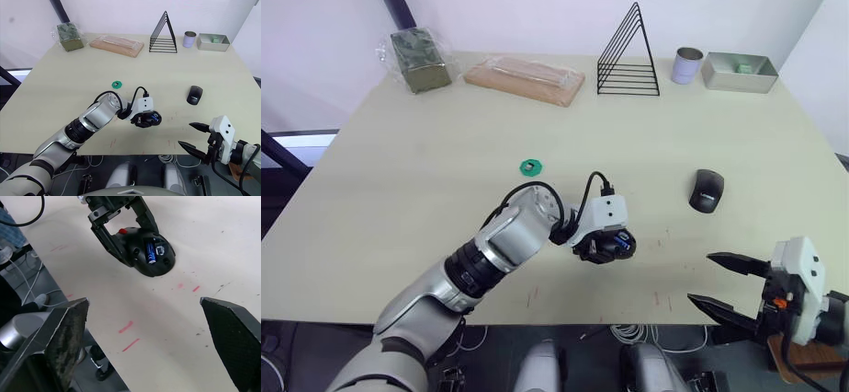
> Checking: how far is the spot at (230,288) from my camera right now in cm?
19.4 cm
> Give the depth of the battery at (150,252) relative to the camera. Give it in cm.
21.8 cm
> Say the depth of the spot at (196,264). Give it in cm.
22.2 cm
> Of the spot at (145,225) and the spot at (138,332), which lies nearer to the camera?
The spot at (138,332)
> What depth does the camera see the spot at (231,352) at in cm?
7.4 cm
